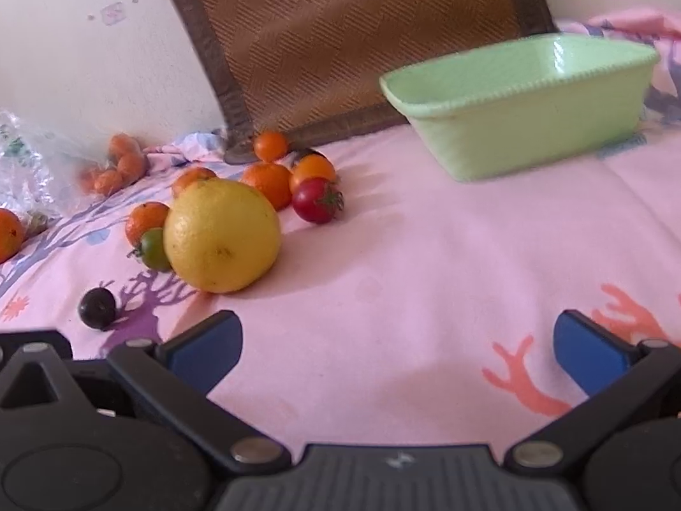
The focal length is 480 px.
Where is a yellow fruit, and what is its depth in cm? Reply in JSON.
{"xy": [221, 231], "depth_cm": 21.7}
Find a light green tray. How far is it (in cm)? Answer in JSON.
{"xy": [519, 104], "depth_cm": 24.6}
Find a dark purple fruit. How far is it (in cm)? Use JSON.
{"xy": [97, 309], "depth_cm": 23.2}
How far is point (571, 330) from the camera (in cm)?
11.9
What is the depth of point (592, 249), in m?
0.194
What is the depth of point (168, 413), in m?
0.062
